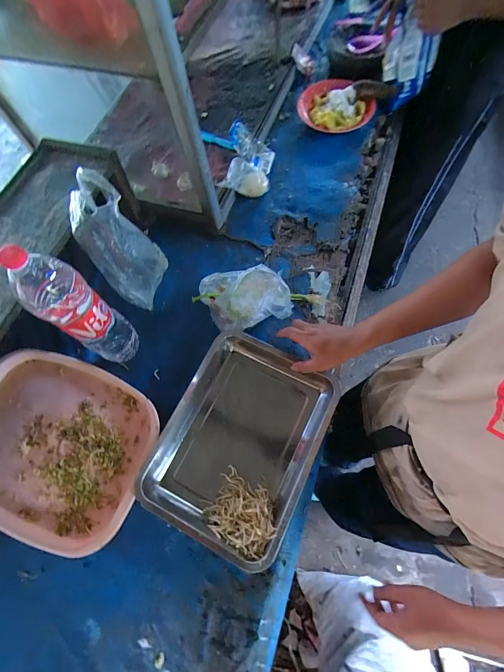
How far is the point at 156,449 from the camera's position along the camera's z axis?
1.746 feet

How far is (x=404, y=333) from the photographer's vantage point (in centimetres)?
49.0

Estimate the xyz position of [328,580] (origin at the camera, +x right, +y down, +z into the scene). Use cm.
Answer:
(26.8, 85.9, 104.2)

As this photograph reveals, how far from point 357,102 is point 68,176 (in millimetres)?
786

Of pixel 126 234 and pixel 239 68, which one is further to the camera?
pixel 239 68

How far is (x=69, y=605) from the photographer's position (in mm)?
481

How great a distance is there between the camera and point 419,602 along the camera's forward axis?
42.3cm

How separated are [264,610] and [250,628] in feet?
0.101

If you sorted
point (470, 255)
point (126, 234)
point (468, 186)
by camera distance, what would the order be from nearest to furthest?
point (470, 255)
point (126, 234)
point (468, 186)

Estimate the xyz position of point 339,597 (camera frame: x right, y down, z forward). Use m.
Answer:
(0.283, 0.853, 0.965)

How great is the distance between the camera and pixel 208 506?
52.0 centimetres

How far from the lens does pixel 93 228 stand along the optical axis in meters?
0.542

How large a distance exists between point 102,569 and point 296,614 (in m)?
0.965

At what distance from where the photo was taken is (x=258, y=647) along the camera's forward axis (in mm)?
449

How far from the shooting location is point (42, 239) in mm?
571

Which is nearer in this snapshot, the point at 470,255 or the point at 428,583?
the point at 470,255

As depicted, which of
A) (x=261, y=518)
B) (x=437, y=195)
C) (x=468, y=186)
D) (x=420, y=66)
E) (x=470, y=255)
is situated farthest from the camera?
(x=468, y=186)

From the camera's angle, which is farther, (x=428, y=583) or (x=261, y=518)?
(x=428, y=583)

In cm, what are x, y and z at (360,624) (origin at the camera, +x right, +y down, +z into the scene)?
(30.6, 81.9, 83.8)

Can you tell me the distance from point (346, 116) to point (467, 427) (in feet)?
2.979

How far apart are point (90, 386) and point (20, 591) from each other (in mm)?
355

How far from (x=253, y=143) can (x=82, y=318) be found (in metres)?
0.633

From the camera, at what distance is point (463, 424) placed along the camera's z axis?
0.313m
